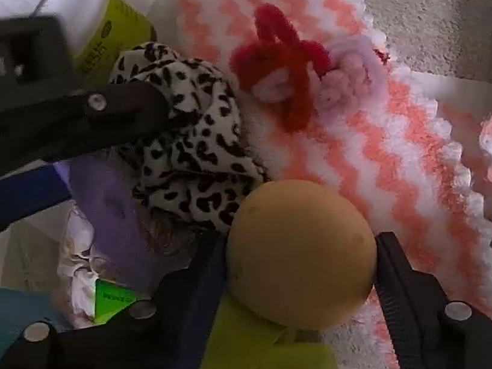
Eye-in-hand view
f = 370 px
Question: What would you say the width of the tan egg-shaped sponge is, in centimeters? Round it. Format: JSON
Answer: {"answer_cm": 4}

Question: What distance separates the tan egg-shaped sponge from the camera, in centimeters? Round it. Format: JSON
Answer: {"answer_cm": 10}

